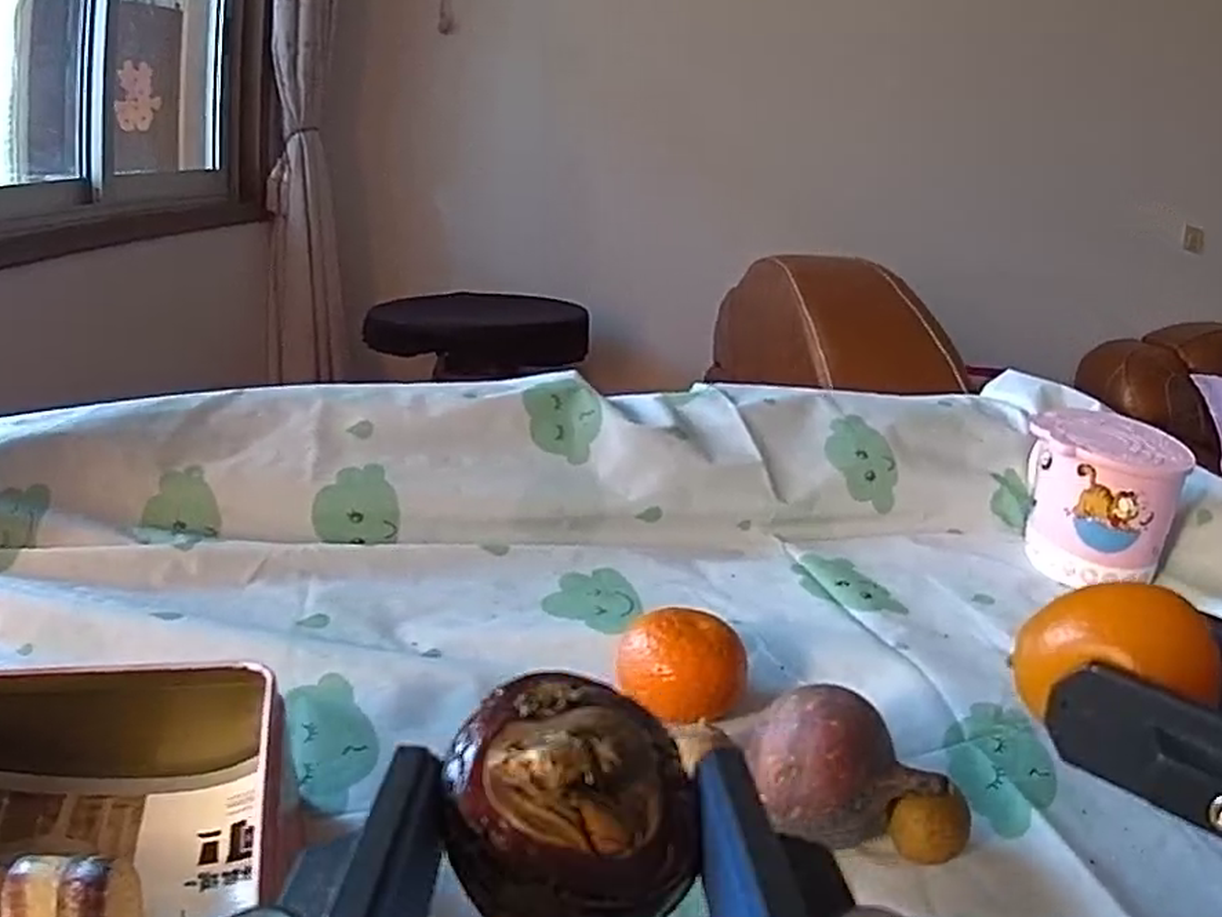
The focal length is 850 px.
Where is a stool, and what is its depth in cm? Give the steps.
Position in the image: (476, 330)
Endpoints: (362, 337), (589, 337)
Apparent size = 589 - 362 = 227 px
True size ≈ 58.1 cm
Distance from the camera = focal length · true size / apparent size = 850 · 58.1 / 227 = 217.6 cm
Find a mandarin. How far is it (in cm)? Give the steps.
Position in the image: (683, 665)
Endpoints: (614, 667), (748, 667)
Apparent size = 748 - 614 = 134 px
True size ≈ 4.6 cm
Distance from the camera = focal length · true size / apparent size = 850 · 4.6 / 134 = 29.2 cm
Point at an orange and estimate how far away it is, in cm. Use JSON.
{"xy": [1102, 632], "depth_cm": 12.1}
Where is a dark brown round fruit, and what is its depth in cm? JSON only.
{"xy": [571, 822], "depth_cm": 10.2}
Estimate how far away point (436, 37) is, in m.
2.186
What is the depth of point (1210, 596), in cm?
38.1
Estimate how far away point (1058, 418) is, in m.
0.426
